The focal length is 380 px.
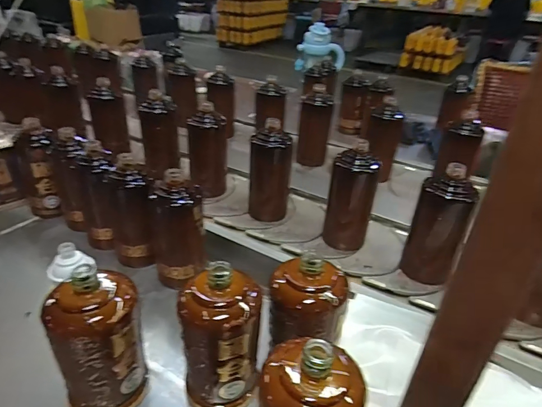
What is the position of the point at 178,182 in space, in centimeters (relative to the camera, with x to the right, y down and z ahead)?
(-13.4, -3.1, 55.2)

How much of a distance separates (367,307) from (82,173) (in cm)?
50.7

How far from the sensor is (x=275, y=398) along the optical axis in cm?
31.8

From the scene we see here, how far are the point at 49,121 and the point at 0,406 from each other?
0.759m

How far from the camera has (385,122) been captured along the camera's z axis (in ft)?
2.762

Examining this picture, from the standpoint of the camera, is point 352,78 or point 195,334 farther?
point 352,78

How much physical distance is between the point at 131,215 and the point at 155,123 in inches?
11.22

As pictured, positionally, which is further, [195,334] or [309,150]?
[309,150]

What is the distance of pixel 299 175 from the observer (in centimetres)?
91.4

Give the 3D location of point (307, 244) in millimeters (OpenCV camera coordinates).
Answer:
(66, 75, 689)

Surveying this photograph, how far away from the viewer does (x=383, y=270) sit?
63.0cm

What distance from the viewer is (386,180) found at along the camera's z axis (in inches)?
35.06

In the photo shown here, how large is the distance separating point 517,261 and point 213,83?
0.933 m

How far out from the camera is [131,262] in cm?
67.2

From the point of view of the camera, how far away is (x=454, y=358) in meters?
0.265

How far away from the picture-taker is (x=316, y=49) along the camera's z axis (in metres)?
1.323

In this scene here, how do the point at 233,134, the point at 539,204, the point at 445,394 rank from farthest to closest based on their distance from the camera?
the point at 233,134 → the point at 445,394 → the point at 539,204

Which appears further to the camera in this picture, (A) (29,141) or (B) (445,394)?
(A) (29,141)

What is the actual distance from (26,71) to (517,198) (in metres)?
1.171

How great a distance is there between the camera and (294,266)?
449mm

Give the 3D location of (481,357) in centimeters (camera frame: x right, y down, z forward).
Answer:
(14.0, 10.2, 25.3)

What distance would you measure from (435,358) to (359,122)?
959 millimetres

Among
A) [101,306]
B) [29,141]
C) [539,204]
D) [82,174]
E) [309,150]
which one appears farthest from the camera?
[309,150]
